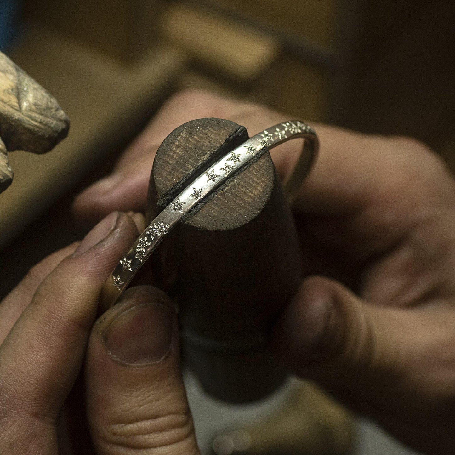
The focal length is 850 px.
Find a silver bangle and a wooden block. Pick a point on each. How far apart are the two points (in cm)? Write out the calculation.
Silver bangle: at (206, 189), depth ≈ 19.7 cm
Wooden block: at (226, 259), depth ≈ 20.5 cm
Gap in the image plane ≈ 1.7 cm
Depth gap = 20.5 − 19.7 = 0.8 cm
Total distance = √(gap in the image plane² + depth gap²) = √(1.7² + 0.8²) = 1.9 cm
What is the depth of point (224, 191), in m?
0.199
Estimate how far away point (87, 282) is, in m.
0.216
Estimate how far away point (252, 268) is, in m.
0.212
